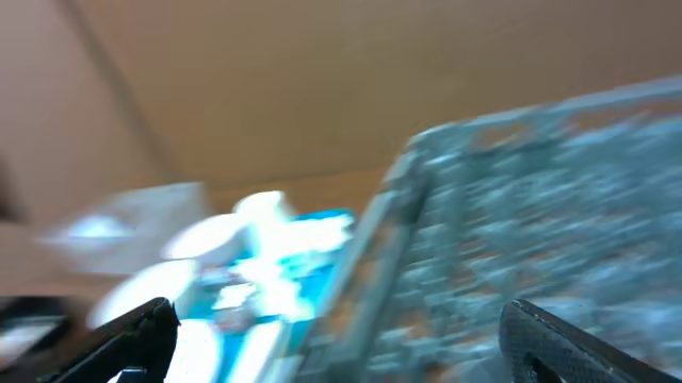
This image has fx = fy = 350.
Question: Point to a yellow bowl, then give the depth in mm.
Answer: I can't tell, because I don't see any yellow bowl.

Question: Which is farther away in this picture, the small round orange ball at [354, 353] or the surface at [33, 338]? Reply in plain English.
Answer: No small round orange ball in view, so I can't say.

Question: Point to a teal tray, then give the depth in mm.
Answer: [306, 283], 423 millimeters

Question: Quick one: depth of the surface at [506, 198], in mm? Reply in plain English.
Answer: 386 millimeters, roughly.

